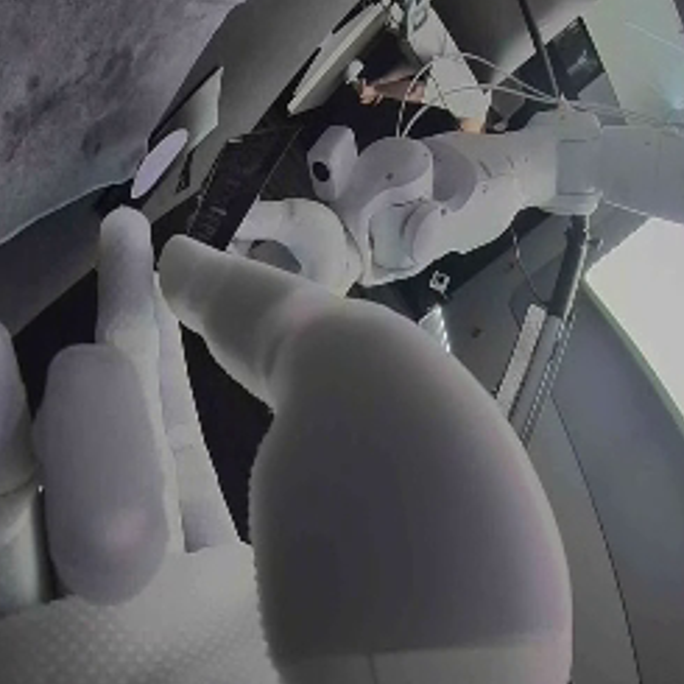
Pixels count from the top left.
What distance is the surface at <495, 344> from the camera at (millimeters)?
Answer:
around 2639 millimeters
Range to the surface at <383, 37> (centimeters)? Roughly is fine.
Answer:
around 165 centimeters
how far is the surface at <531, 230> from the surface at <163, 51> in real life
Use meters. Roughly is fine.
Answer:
around 3.50 meters
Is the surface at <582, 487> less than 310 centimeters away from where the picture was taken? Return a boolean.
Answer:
true
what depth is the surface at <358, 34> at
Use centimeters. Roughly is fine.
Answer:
around 135 centimeters
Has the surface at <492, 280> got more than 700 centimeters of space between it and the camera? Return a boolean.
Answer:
false
